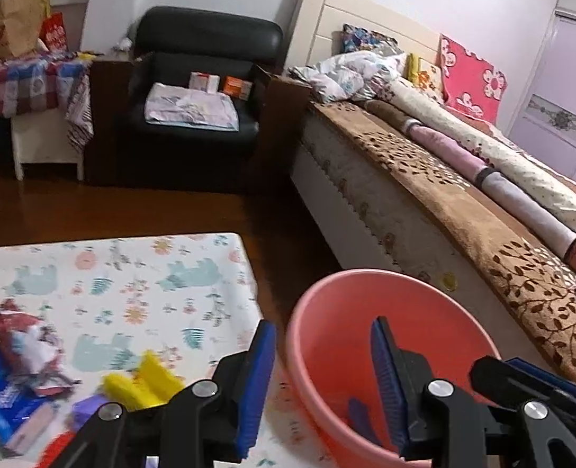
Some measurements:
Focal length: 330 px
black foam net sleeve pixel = Black foam net sleeve not found.
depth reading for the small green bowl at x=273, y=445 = No small green bowl visible.
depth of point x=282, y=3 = 1.56 m.
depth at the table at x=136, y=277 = 0.30 m.
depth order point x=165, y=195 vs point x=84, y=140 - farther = Point x=165, y=195.
